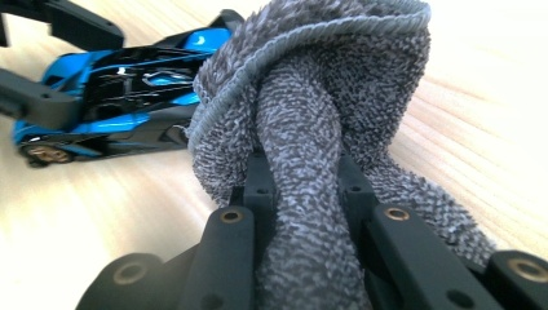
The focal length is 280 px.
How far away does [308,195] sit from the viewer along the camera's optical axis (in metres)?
0.065

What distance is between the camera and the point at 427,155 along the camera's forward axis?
131 mm

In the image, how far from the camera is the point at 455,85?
5.86 inches

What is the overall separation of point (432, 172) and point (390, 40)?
7.6 cm

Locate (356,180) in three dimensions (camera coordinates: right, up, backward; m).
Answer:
(0.022, -0.007, -0.076)

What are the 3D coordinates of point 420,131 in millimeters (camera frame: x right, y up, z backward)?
(73, 12, -139)

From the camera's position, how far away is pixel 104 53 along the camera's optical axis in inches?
6.40

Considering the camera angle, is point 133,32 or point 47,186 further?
point 133,32

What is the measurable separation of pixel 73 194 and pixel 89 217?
2.1 cm

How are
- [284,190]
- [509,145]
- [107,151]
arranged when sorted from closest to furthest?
[284,190] → [509,145] → [107,151]

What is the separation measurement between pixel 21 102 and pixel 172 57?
6.8 centimetres

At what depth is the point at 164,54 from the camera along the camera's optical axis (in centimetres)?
14.6

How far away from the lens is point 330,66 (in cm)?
8.4

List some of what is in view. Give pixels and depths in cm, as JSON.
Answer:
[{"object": "grey terry cloth", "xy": [309, 116], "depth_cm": 7.9}]

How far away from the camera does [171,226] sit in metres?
0.133

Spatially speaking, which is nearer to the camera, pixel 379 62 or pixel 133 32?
pixel 379 62

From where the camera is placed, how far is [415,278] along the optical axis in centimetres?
4.9

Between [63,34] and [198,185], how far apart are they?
0.420 ft
